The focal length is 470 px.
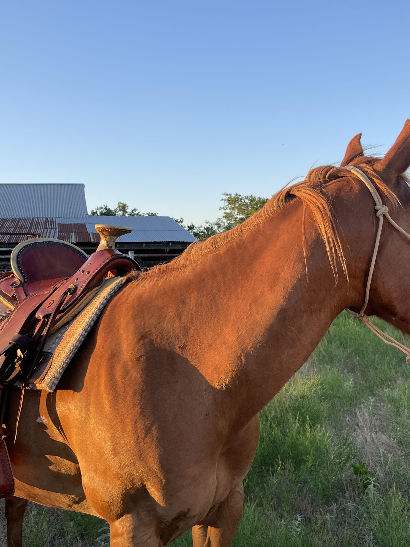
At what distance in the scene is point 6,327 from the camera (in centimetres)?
196

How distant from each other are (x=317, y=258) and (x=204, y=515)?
0.94 m

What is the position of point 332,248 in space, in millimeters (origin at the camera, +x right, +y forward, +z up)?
(370, 1419, 69)

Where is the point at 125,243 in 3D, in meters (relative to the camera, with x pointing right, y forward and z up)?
(-3.41, 20.27, 1.28)

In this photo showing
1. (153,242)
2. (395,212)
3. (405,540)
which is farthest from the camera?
(153,242)

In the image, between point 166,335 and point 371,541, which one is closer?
point 166,335

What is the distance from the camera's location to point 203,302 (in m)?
1.57

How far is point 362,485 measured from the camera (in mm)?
3478

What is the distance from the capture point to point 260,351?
1.48 metres

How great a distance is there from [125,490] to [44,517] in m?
1.82

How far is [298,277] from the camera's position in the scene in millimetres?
1442

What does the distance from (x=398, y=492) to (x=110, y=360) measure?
2.42 m

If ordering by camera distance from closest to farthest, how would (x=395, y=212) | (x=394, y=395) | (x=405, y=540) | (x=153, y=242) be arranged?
1. (x=395, y=212)
2. (x=405, y=540)
3. (x=394, y=395)
4. (x=153, y=242)

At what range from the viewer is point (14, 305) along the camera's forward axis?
7.08 ft

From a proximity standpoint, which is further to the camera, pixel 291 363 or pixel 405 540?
pixel 405 540

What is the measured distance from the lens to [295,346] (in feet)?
4.85

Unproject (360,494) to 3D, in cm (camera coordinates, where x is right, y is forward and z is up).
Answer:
(114, 344, -163)

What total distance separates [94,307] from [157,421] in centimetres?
51

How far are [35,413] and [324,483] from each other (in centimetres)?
237

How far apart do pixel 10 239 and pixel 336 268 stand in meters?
18.3

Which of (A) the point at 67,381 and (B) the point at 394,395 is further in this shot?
(B) the point at 394,395

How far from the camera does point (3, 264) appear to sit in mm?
15501

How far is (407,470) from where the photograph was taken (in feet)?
11.7
